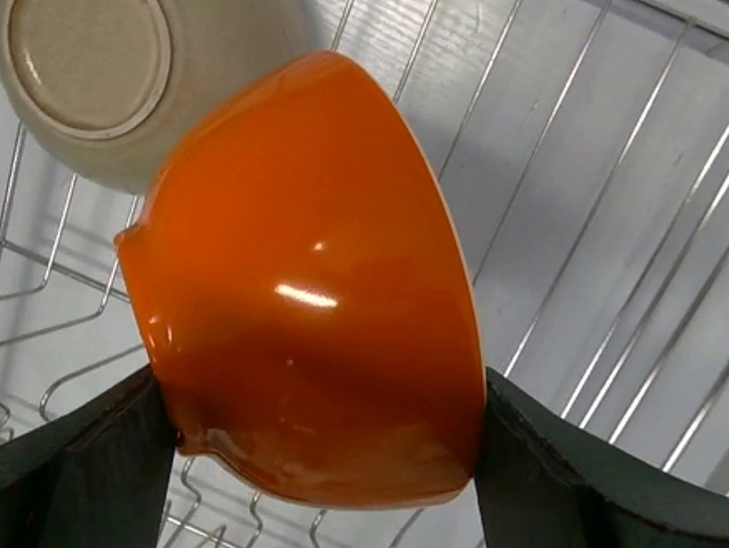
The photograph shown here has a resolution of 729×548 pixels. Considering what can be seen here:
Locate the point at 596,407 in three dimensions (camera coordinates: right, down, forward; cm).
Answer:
(11.1, 6.4, 31.0)

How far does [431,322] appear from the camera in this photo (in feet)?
0.378

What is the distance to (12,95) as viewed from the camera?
0.710 ft

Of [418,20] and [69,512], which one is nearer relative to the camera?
[69,512]

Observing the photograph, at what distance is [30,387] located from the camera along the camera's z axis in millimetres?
353

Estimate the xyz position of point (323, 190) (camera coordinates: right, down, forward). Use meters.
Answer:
(-0.007, -0.015, 0.116)

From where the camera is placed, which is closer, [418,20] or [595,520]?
[595,520]

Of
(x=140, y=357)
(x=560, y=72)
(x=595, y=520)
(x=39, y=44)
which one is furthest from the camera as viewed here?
(x=140, y=357)

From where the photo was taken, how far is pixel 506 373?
31.0 cm

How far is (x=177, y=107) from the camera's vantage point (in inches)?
8.40

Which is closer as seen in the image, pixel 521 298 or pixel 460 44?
pixel 460 44

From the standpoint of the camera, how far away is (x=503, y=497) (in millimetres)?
112

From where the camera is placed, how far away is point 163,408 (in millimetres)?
130

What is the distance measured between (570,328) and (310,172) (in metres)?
0.217

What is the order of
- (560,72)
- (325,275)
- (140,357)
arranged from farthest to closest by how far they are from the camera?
1. (140,357)
2. (560,72)
3. (325,275)

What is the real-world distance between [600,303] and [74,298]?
26.1 centimetres

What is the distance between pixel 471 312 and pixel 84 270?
0.880 feet

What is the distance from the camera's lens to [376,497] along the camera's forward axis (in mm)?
130

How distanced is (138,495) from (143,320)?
0.106ft

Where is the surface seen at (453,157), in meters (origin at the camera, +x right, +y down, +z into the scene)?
(0.039, -0.051, 0.288)

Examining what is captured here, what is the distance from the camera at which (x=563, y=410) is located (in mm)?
313

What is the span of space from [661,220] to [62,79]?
0.241 meters

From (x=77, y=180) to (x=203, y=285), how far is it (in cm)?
23.2
